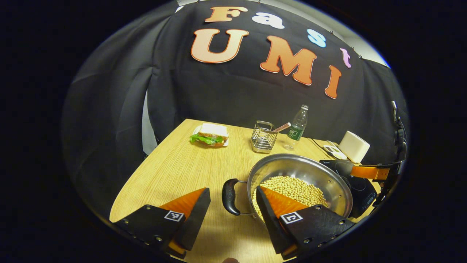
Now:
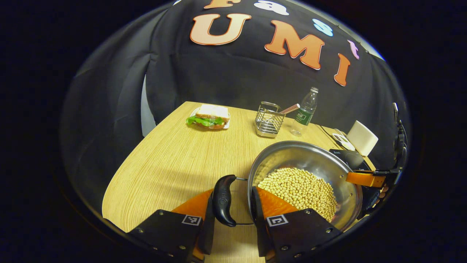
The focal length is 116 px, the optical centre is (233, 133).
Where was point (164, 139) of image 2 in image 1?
[171, 154]
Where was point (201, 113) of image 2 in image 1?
[204, 132]
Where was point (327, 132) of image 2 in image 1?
[318, 145]
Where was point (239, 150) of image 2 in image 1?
[238, 164]
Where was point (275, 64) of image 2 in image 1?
[269, 83]
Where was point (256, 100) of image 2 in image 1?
[251, 117]
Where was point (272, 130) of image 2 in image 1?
[266, 147]
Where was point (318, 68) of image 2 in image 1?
[309, 83]
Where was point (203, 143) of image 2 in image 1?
[206, 158]
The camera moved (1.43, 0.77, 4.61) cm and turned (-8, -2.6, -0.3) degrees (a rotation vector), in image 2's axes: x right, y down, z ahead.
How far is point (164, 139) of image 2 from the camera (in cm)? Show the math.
Same point in image 1: (171, 154)
Lens distortion: too large to triangulate
Estimated depth: about 27.2 cm
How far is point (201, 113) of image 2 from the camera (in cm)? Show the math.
Same point in image 1: (204, 132)
Lens distortion: small
Corrected for the turn = (204, 132) rotated by (8, 2.6, 0.3) degrees = (209, 116)
Parallax in x = 209 - 201 = 8 px, too small to triangulate
Estimated depth: about 34.1 cm
